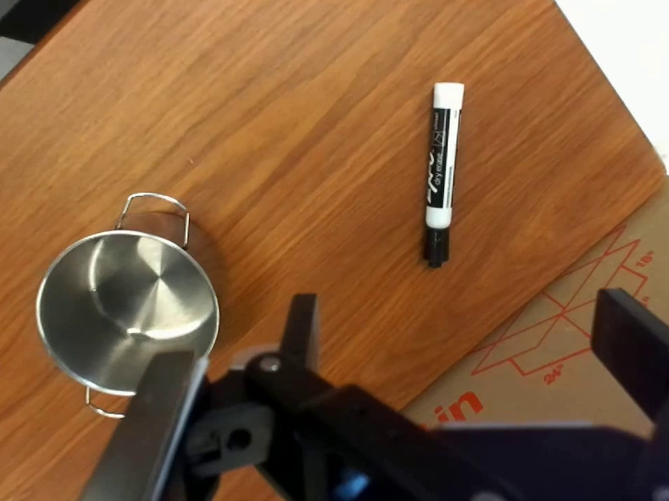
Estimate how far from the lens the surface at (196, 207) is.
341 millimeters

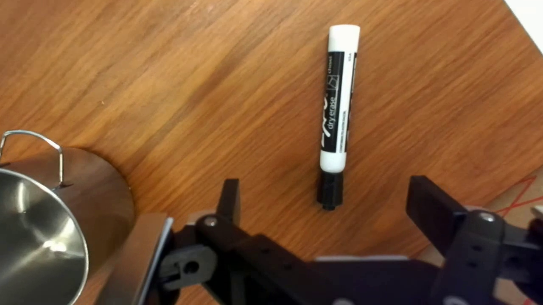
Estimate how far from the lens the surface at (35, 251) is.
230 millimeters

